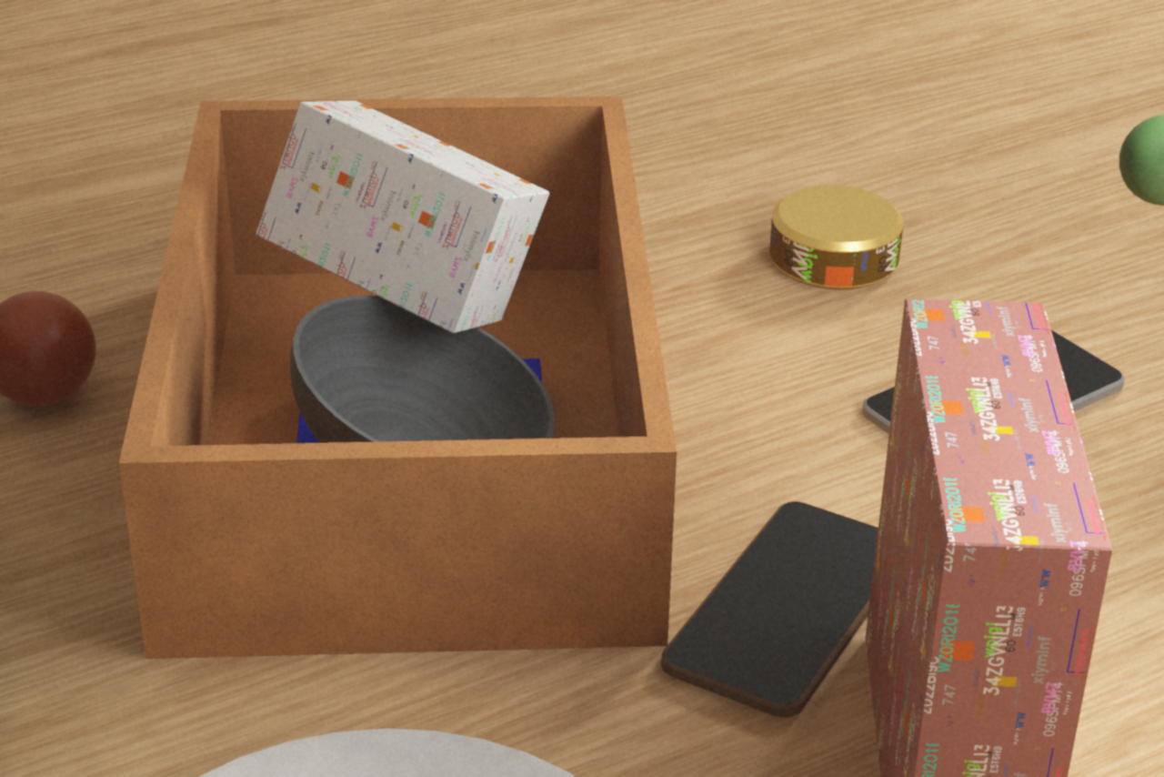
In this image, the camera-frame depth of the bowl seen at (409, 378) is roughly 45 inches.
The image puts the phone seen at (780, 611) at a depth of 41 inches.
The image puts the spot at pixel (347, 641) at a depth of 41 inches.
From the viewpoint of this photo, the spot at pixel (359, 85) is 62 inches away.
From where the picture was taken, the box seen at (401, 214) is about 44 inches away.
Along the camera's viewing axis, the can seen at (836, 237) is 52 inches out.
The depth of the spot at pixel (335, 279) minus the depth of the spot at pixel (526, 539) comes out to 13 inches.
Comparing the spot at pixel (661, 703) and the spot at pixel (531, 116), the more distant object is the spot at pixel (531, 116).
